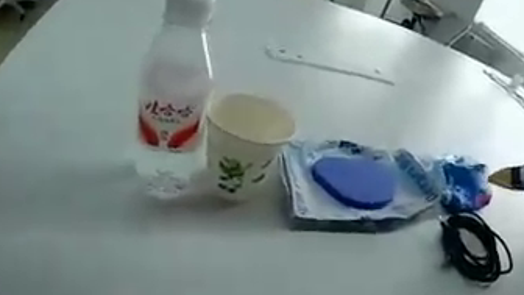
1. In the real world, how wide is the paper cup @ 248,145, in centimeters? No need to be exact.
6 cm.
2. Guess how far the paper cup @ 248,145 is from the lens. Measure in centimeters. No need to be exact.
25 cm.
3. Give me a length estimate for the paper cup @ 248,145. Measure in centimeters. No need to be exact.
9 cm.
